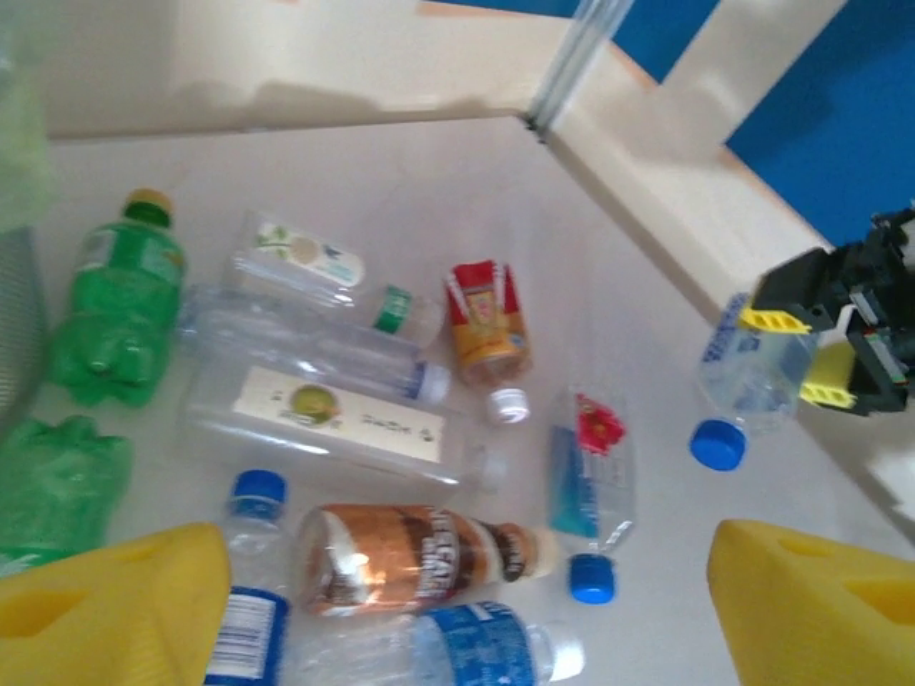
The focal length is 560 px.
**If the green bottle at (x=122, y=307) and the brown bottle at (x=415, y=558) were both pushed leftward across the camera's view, which of the brown bottle at (x=415, y=558) or the green bottle at (x=122, y=307) would be in the lead? Answer in JSON.**
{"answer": "the green bottle"}

**If a bug swapped left and right in a detector, which object would it wrongly call the right one, the green bottle at (x=122, y=307) or the brown bottle at (x=415, y=558)? Answer in JSON.**
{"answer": "the green bottle"}

